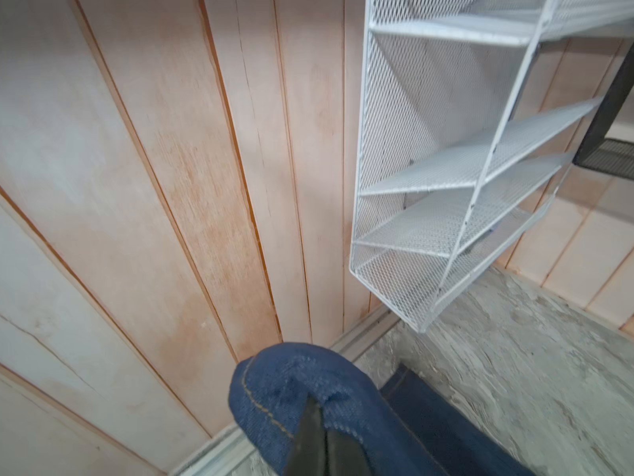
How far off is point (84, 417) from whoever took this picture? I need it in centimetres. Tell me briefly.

The camera is separated from point (84, 417) by 25.3 cm.

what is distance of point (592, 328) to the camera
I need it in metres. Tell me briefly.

Point (592, 328) lies at roughly 0.414 m from the camera.

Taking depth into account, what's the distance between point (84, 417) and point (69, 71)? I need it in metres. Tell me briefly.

The vector from point (84, 417) to point (69, 71) has a length of 0.277 m.

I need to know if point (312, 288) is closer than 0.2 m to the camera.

No

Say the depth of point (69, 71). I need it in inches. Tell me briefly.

Measured from the camera, point (69, 71) is 5.9 in away.

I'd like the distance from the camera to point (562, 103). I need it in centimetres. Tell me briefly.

The distance between the lens and point (562, 103) is 39.5 cm.

